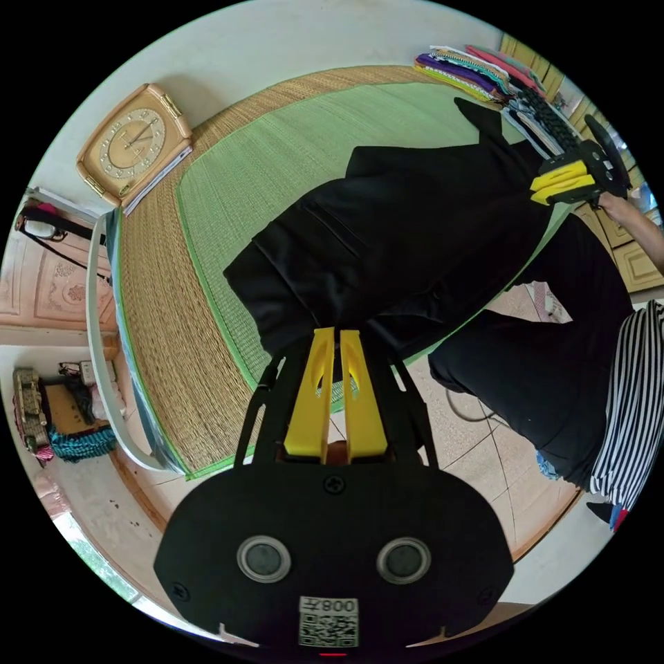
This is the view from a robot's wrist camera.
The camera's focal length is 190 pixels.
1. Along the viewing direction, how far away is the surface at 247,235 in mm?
287 millimeters.
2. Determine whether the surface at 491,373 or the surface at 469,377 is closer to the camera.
The surface at 491,373.
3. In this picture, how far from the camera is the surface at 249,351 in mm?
277 millimeters.
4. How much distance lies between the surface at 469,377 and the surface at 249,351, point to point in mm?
349 millimeters.
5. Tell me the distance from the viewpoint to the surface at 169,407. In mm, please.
290 millimeters.
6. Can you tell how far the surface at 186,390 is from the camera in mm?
287 millimeters.
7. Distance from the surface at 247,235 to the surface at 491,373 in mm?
444 millimeters.
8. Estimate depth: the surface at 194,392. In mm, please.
286 millimeters.
